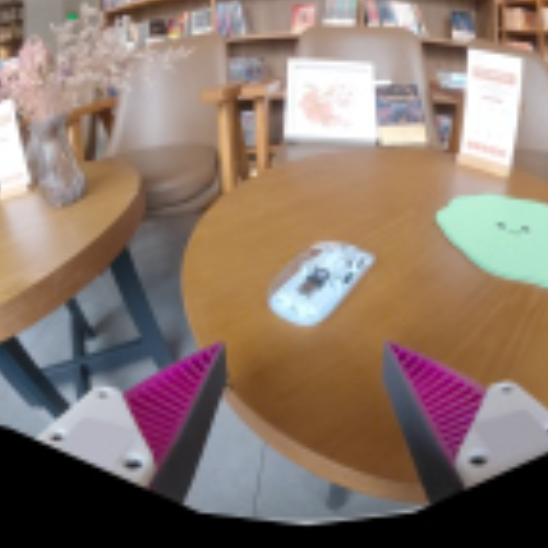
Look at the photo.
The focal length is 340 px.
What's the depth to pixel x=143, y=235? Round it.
152 centimetres
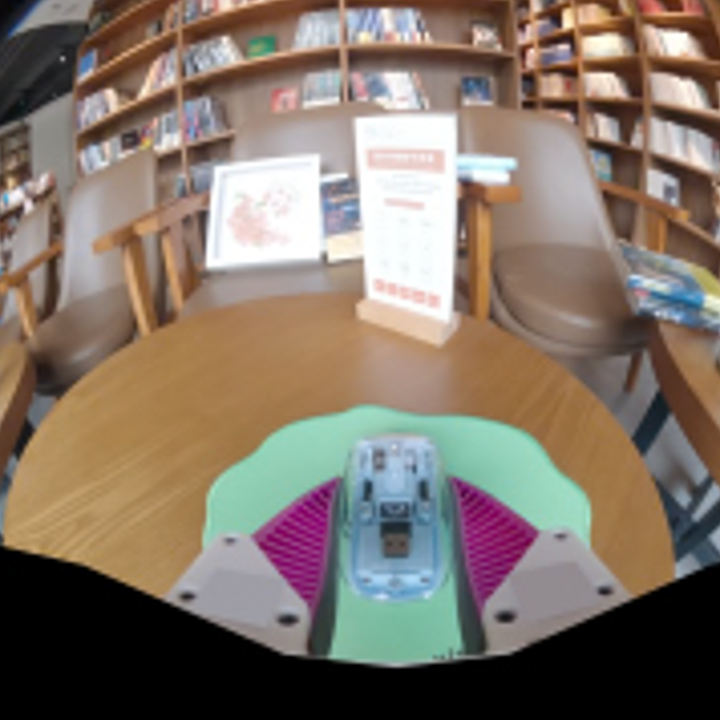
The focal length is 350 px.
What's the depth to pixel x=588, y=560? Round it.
7 centimetres
